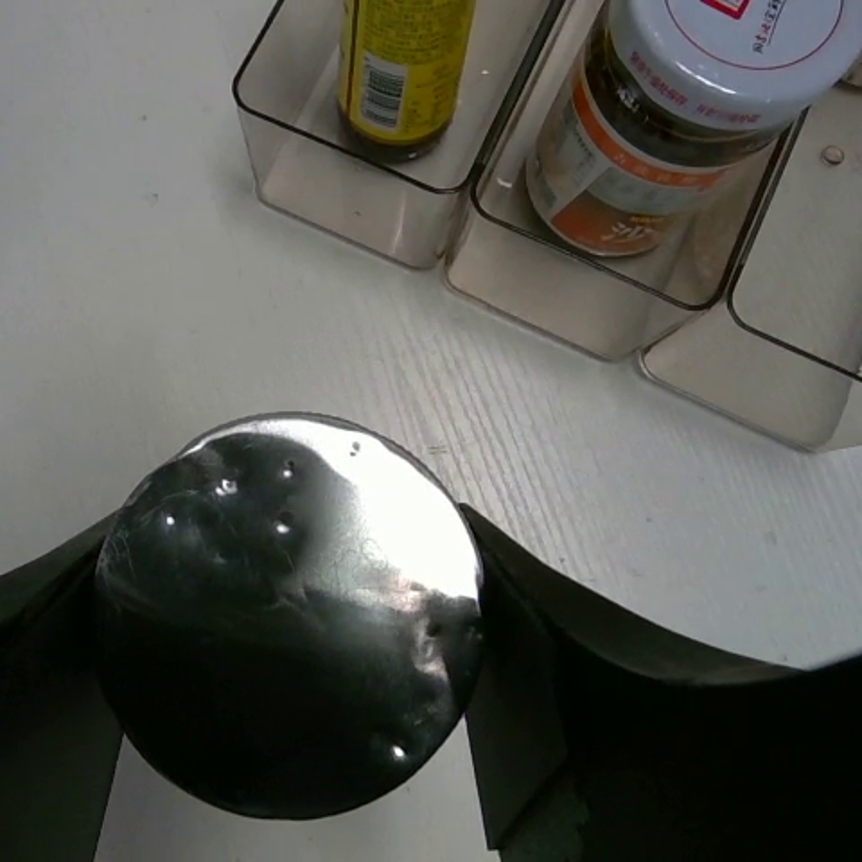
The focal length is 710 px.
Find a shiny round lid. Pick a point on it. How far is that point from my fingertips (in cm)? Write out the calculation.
Where the fingertips would meet: pixel (301, 520), depth ≈ 14.9 cm
Shiny round lid: pixel (288, 575), depth ≈ 10.1 cm
Forward = object depth - fingertip depth = 10.1 - 14.9 = -4.8 cm
Right of the fingertips ≈ 0.0 cm
Down from the fingertips ≈ 0.3 cm
Distance = √(forward² + right² + down²) = √((-4.8)² + 0.0² + 0.3²) = 4.8 cm
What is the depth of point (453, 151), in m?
0.270
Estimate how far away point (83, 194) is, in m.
0.270
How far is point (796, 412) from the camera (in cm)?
22.7
